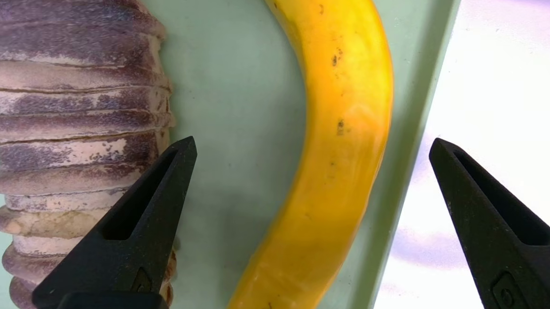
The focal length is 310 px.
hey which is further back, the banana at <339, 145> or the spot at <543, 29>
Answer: The spot at <543, 29>
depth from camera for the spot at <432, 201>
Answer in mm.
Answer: 143mm
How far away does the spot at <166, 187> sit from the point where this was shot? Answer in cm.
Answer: 9.2cm
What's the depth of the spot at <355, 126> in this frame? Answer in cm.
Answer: 10.5cm
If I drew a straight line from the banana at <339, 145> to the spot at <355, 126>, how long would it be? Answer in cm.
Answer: 0.9cm
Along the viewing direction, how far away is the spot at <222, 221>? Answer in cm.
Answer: 14.8cm
